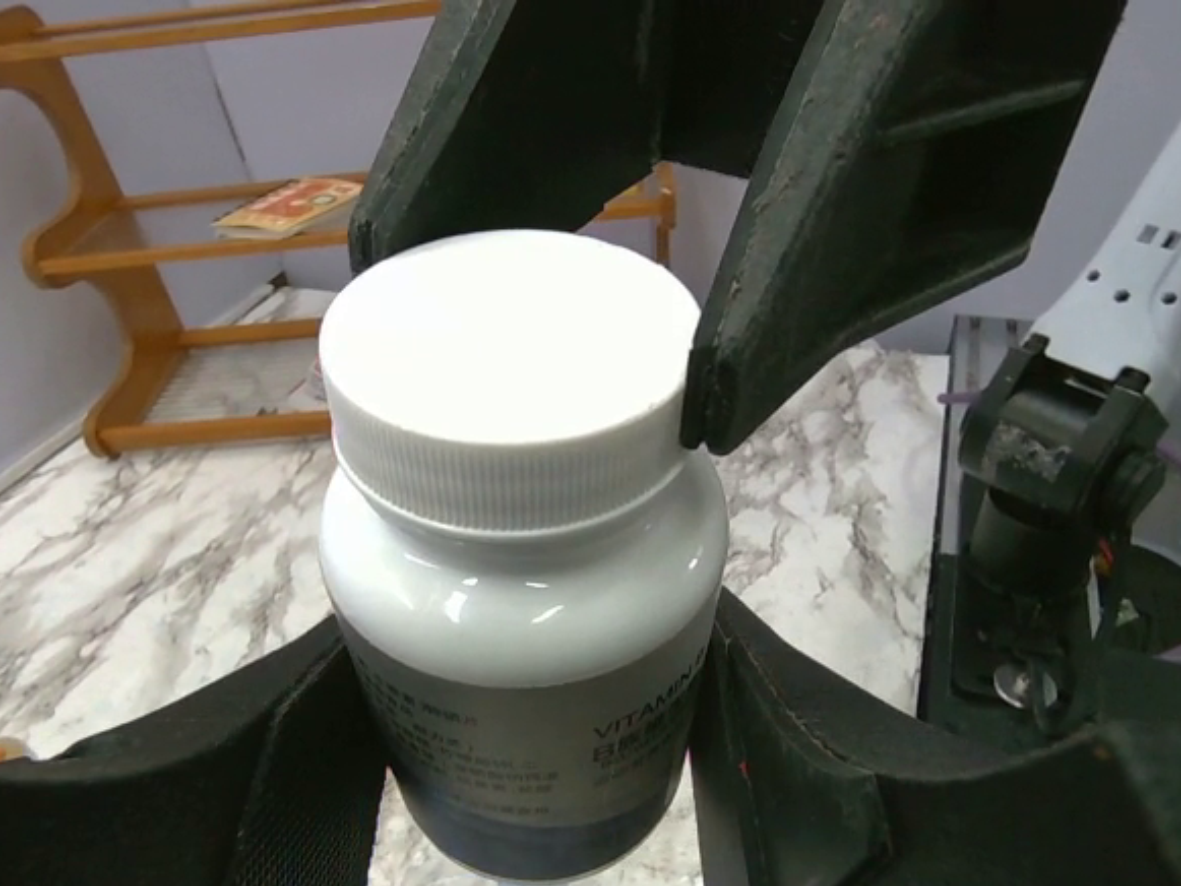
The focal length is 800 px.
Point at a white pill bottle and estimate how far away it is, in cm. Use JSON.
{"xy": [527, 533], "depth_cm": 7.6}
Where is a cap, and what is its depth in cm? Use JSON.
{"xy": [505, 366], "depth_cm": 7.5}
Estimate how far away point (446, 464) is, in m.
0.070
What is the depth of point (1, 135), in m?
0.627
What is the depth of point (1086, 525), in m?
0.390
